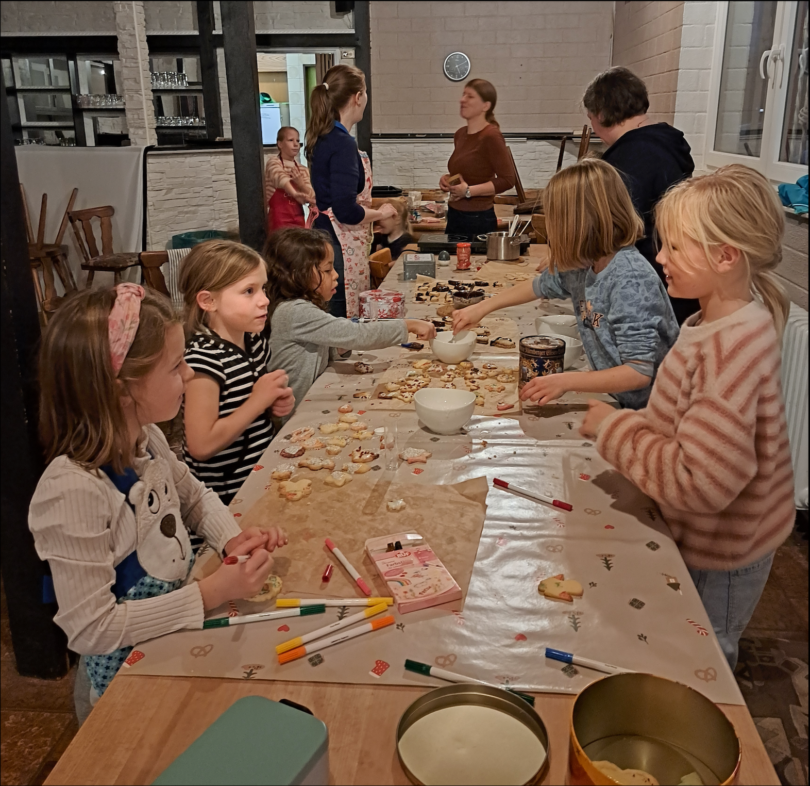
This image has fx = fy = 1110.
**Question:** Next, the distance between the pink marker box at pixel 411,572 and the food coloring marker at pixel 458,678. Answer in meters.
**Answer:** Straight line: 0.21 metres.

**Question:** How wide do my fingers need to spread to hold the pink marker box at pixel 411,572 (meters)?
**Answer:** 0.08 metres, roughly.

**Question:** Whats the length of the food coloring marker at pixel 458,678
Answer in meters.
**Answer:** I'd say 0.16 metres.

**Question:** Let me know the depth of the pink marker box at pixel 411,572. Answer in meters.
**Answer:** Looks like 1.47 metres.

